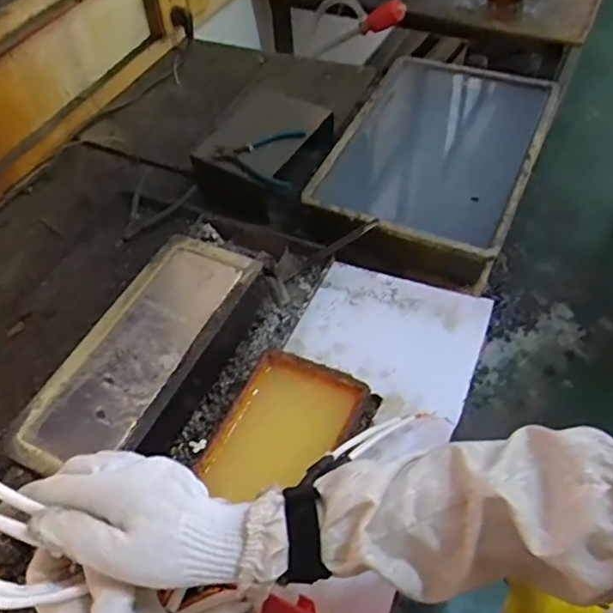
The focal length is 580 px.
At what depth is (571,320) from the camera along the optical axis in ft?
6.271

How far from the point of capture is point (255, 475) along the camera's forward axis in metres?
0.717

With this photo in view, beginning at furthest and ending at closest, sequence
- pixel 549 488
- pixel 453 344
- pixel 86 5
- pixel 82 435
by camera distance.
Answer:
pixel 86 5 > pixel 453 344 > pixel 82 435 > pixel 549 488

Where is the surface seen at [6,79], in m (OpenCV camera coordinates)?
(-0.515, -0.390, 0.992)

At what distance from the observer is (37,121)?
1.071m

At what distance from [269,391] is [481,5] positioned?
4.139 feet

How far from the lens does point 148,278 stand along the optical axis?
743 millimetres

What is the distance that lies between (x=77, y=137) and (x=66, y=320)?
494 millimetres

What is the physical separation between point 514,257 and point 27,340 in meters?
1.847

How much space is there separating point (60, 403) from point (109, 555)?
1.089ft

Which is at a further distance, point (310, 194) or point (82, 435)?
point (310, 194)

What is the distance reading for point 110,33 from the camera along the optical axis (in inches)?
45.45

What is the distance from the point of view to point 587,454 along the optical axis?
345 millimetres

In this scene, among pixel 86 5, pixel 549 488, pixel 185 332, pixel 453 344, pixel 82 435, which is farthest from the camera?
pixel 86 5

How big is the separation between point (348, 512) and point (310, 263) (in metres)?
0.524

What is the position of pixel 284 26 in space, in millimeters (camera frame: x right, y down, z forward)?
(-62, -799, 1646)

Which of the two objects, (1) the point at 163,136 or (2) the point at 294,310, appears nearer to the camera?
(2) the point at 294,310

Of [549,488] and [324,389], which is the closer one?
[549,488]

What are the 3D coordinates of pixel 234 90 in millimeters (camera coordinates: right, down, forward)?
(-151, -453, 1213)

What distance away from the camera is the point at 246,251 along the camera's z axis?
0.808m

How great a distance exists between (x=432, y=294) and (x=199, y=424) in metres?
0.361

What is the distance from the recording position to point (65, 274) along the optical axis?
0.856 metres

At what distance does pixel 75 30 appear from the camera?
42.45 inches
